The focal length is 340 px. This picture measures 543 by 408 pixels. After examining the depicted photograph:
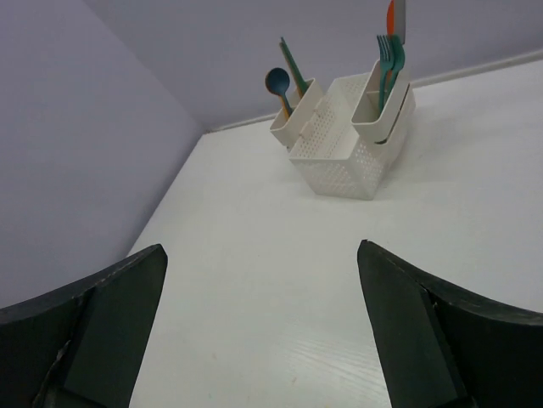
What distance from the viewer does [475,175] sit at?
461 millimetres

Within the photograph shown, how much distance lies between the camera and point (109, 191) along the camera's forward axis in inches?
33.90

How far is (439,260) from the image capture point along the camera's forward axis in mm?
420

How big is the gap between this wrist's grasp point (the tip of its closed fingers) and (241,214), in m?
0.556

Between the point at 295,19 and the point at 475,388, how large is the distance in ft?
2.379

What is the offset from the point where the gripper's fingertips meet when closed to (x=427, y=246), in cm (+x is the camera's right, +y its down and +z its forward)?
(20.9, 3.3, 29.2)

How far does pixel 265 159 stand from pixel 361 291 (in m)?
0.416

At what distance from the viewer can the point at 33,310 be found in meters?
0.076

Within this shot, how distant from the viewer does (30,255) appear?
2.402 feet

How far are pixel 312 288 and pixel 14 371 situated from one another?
45.9cm

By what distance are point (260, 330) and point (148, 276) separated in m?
0.414

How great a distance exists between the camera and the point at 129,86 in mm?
901

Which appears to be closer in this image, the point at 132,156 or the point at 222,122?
the point at 132,156

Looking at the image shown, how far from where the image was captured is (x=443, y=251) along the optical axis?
425 millimetres

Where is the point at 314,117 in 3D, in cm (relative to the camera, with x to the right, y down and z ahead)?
(7.3, -15.6, 59.1)

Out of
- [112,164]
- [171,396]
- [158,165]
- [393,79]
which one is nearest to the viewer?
[393,79]

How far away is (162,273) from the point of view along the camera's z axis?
14.3 cm

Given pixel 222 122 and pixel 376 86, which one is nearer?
pixel 376 86

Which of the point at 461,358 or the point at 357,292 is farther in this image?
the point at 357,292

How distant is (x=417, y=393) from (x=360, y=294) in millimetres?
378

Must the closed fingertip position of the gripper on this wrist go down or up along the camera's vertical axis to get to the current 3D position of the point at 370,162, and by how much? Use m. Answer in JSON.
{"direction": "up", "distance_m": 0.085}

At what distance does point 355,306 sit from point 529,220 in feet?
0.760

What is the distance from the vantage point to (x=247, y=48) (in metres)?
0.767

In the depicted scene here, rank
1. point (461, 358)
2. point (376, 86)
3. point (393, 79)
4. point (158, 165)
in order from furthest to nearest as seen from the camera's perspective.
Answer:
1. point (158, 165)
2. point (376, 86)
3. point (393, 79)
4. point (461, 358)

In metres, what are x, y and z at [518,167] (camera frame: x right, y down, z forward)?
(0.322, -0.051, 0.434)

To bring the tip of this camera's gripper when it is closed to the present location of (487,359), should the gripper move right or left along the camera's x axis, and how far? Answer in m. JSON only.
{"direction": "right", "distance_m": 0.044}

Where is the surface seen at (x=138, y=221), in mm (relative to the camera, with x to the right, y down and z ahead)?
(-371, 41, 923)
